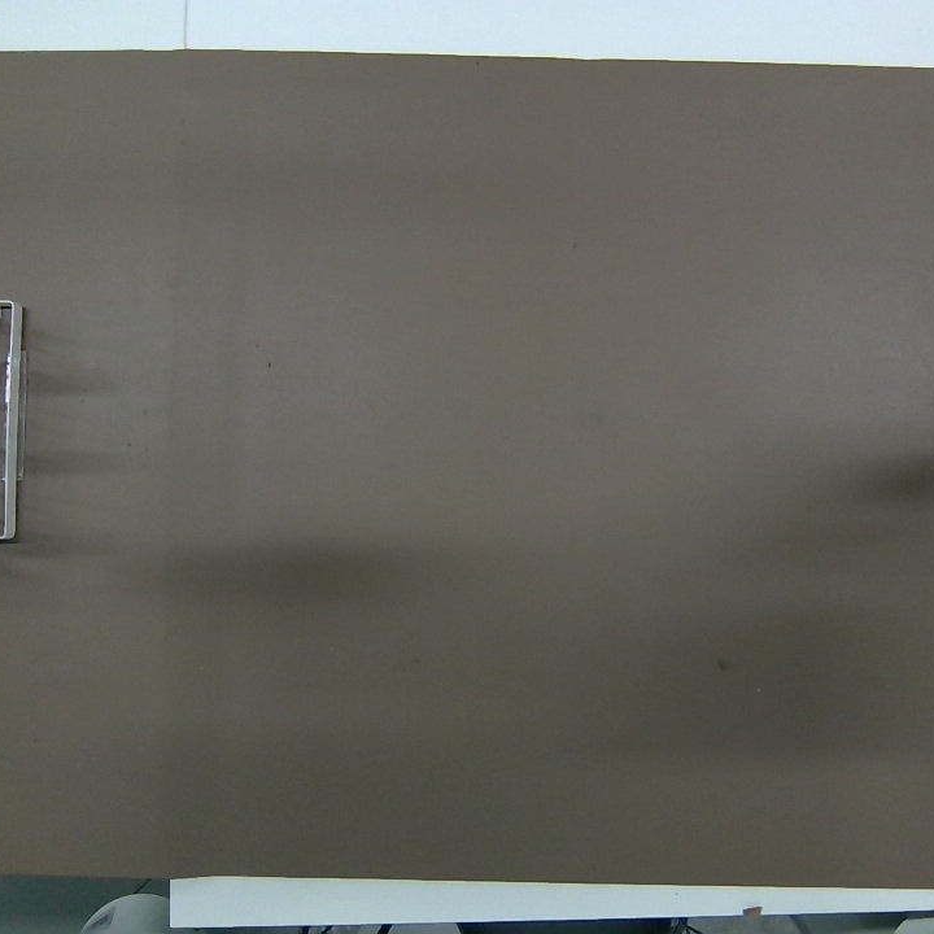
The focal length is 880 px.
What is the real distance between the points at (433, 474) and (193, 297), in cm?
29.1
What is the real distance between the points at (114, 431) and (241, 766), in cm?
34.0
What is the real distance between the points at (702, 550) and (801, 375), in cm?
19.6
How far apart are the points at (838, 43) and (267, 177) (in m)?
0.588
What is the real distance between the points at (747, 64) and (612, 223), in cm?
21.1
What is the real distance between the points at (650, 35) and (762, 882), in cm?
82.8
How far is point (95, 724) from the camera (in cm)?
81.8
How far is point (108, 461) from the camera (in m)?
0.845
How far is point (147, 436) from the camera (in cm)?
84.6
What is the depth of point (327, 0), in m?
0.890
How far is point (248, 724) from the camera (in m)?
0.828
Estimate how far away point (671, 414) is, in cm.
85.3
